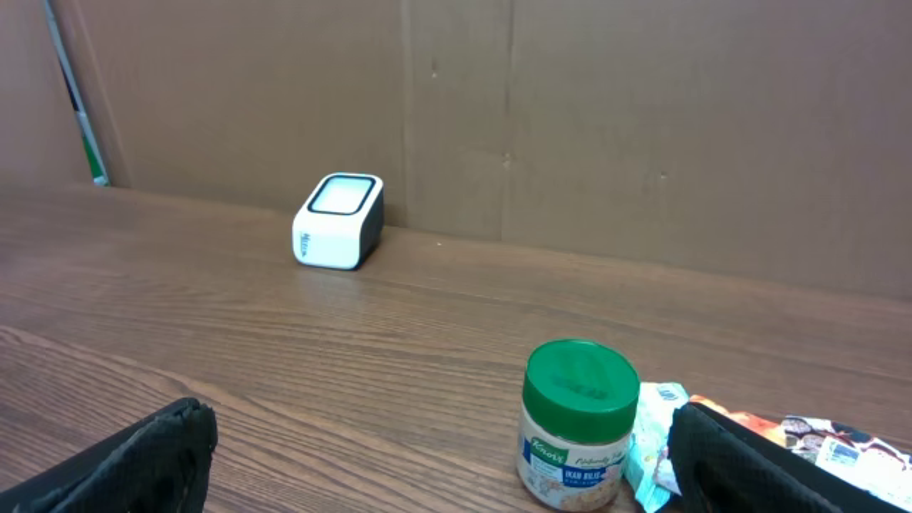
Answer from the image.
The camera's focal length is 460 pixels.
[request] Should the TCP slide left or right to align with the green-lidded jar?
[reply] right
[request] Give the along-axis distance from the fingertip plane to the green-lidded jar. Give it in inches.
[reply] 4.5
[request] To line the tool tip up with the green-lidded jar, do you move up or down in the image?
[reply] down
